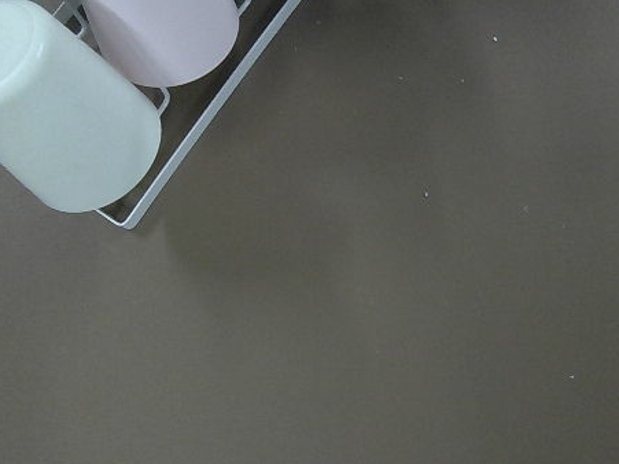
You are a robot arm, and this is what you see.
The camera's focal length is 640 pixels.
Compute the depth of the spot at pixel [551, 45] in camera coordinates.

~39.9 centimeters

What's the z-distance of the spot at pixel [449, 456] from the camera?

~36.8 centimeters

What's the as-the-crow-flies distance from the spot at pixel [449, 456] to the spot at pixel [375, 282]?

~10.8 centimeters

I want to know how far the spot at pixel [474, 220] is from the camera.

~38.8 centimeters

